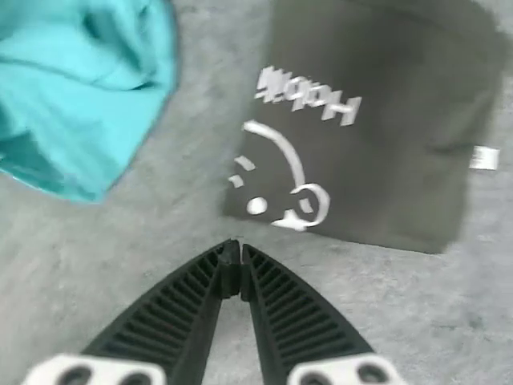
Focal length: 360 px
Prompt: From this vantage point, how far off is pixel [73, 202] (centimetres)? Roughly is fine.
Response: 25

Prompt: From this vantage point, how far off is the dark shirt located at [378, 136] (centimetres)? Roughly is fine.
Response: 24

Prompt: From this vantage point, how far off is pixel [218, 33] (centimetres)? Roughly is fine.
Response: 23

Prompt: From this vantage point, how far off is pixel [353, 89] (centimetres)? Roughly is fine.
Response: 23

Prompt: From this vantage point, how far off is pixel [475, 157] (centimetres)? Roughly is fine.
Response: 24

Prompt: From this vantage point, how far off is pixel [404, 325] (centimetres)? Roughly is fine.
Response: 29

